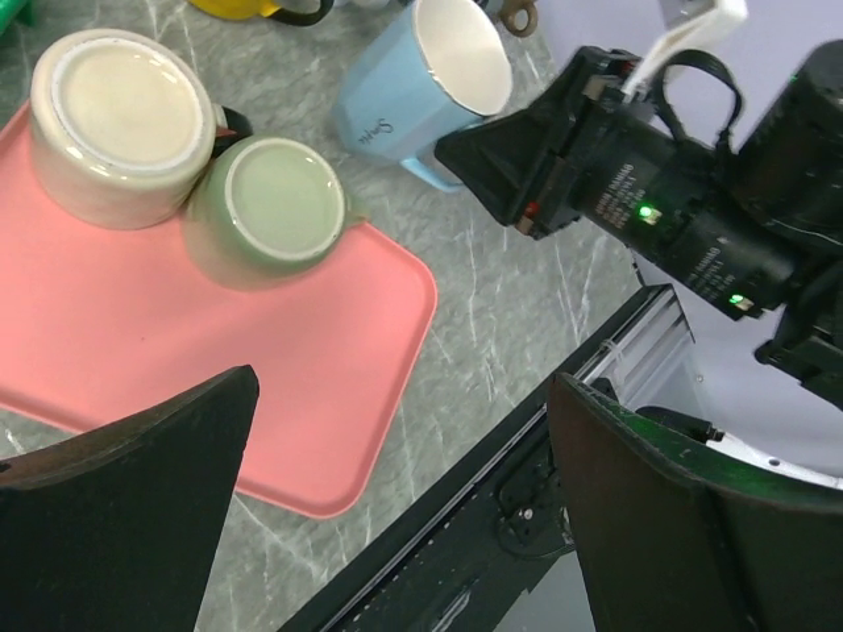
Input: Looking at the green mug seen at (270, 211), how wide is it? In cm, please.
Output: 7.9 centimeters
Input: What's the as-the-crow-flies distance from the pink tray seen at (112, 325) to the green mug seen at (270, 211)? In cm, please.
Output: 12.9 centimeters
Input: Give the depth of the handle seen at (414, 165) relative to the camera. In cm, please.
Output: 36.7 centimeters
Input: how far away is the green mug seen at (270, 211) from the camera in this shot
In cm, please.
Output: 29.1 centimeters
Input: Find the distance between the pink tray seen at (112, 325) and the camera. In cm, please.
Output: 31.9 centimeters
